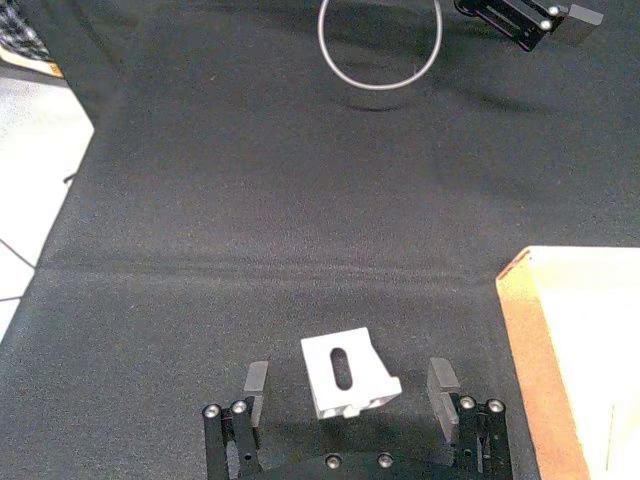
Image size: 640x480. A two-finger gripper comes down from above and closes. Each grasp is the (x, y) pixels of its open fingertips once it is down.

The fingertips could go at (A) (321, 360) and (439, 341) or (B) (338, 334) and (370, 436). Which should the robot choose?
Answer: B

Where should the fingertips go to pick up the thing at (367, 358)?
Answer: [[285, 381], [401, 359]]

